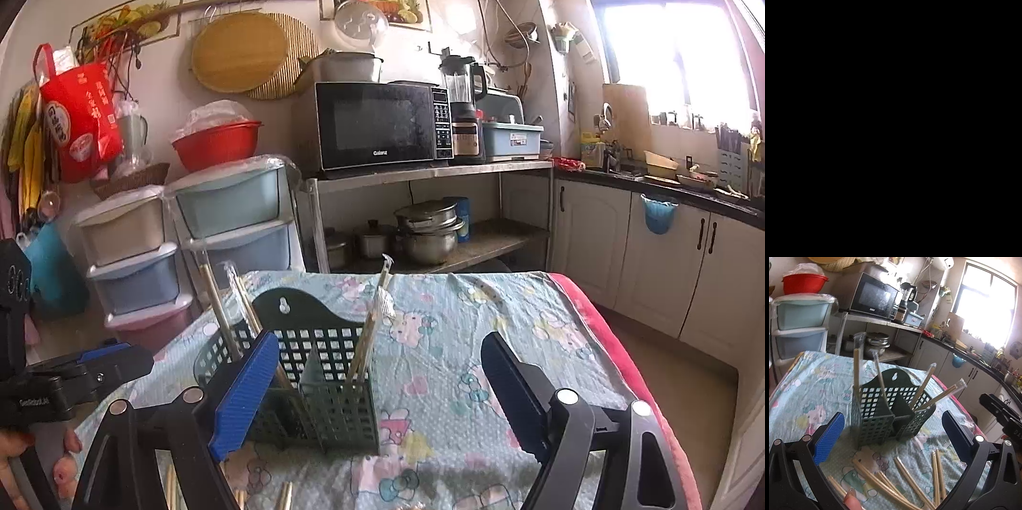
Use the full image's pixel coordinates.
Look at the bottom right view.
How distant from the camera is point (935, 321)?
1783mm

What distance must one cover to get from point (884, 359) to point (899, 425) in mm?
929

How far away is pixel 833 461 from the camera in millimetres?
180

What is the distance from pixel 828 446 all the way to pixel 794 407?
27.2 centimetres

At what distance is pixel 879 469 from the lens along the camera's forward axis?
202mm

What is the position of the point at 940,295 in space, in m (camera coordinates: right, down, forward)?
(0.748, -1.424, 1.478)

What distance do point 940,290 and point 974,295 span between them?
0.71 meters

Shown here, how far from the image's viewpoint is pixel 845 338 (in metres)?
0.95

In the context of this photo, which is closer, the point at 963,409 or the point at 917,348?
the point at 963,409

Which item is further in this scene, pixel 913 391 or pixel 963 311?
pixel 963 311

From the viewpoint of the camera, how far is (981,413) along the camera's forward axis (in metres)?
1.32

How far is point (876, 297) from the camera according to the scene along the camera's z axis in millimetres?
656

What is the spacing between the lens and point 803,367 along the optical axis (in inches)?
14.65

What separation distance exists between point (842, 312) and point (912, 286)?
2.525 feet

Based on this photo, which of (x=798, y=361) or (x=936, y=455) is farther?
(x=798, y=361)

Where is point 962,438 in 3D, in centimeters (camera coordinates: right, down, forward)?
(4.6, 3.8, 6.7)

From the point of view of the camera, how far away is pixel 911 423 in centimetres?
26.5
